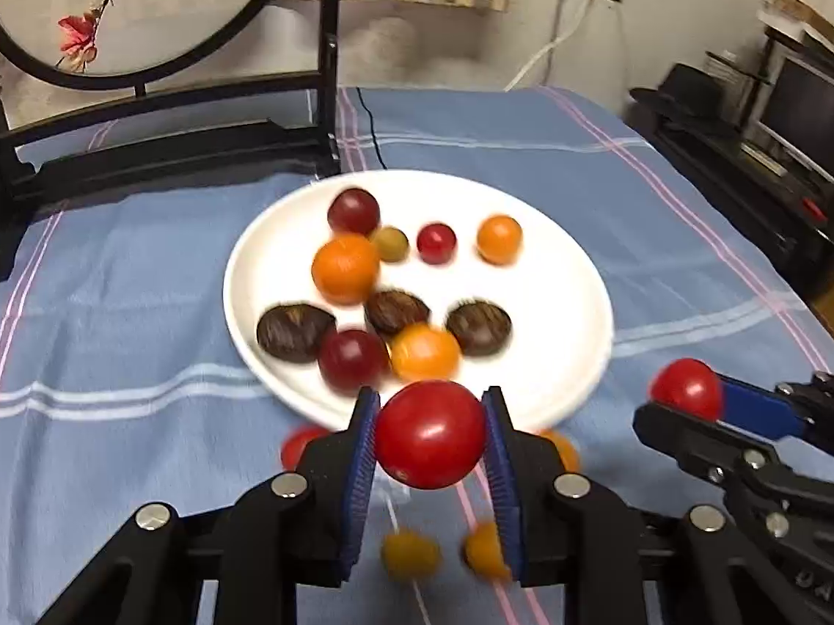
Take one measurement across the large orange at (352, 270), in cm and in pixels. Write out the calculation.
Real size ≈ 4.2 cm
Endpoints: (314, 258), (376, 279)
Size in pixels = √((376 − 314)² + (279 − 258)²) = 65 px
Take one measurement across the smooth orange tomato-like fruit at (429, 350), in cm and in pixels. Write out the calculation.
Real size ≈ 3.7 cm
Endpoints: (391, 353), (459, 349)
Size in pixels = √((459 − 391)² + (353 − 349)²) = 68 px
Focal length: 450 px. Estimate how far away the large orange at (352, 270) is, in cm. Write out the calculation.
Distance = focal length × real size ÷ size in pixels = 450 × 4.2 ÷ 65 = 29.1 cm
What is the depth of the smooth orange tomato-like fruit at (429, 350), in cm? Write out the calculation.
Distance = focal length × real size ÷ size in pixels = 450 × 3.7 ÷ 68 = 24.5 cm
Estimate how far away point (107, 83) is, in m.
0.281
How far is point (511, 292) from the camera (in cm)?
33.1
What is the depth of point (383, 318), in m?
0.263
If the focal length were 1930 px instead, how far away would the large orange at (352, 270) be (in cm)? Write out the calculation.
Distance = focal length × real size ÷ size in pixels = 1930 × 4.2 ÷ 65 = 124.7 cm
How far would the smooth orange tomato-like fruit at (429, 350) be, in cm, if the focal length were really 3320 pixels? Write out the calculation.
Distance = focal length × real size ÷ size in pixels = 3320 × 3.7 ÷ 68 = 180.6 cm
